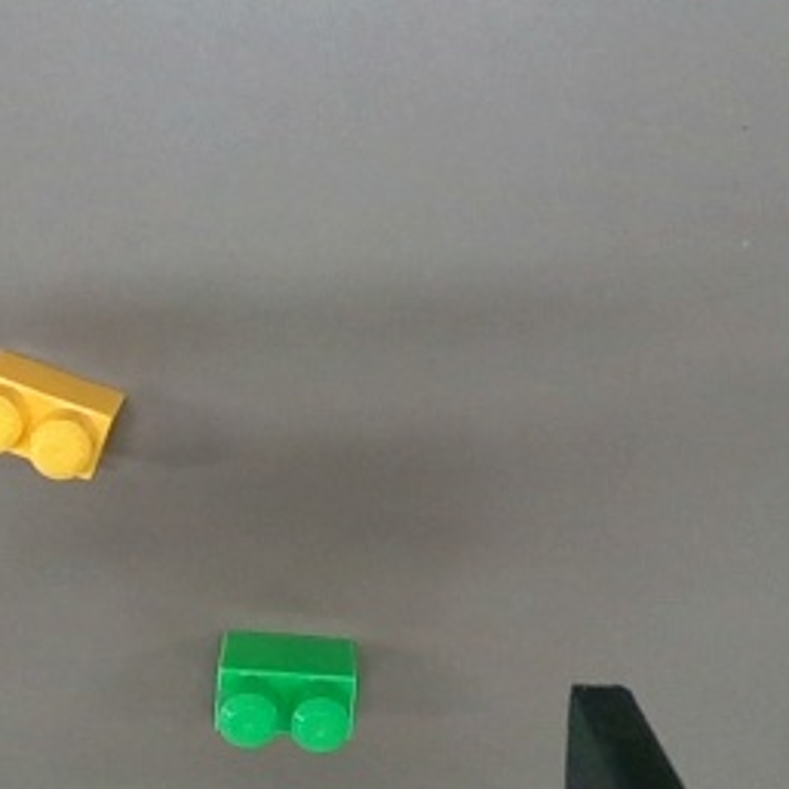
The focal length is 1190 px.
To fit around the green brick at column 283, row 686, the fingers should spread 6.2 centimetres.
In camera coordinates, the green brick at column 283, row 686 has a depth of 53.0 centimetres.
